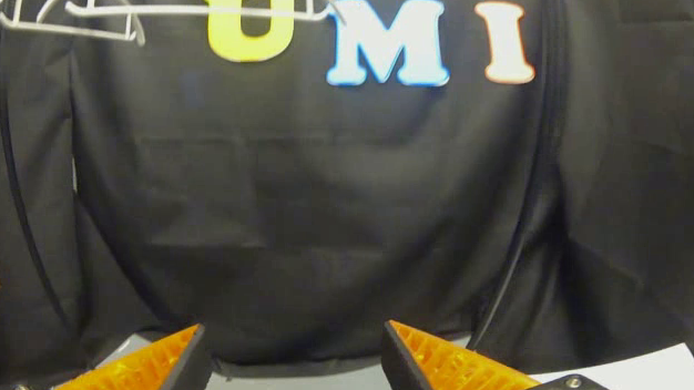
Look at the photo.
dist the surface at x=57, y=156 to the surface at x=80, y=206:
0.241 metres
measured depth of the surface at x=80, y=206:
0.974 metres
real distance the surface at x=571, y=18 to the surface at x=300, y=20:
0.905 metres
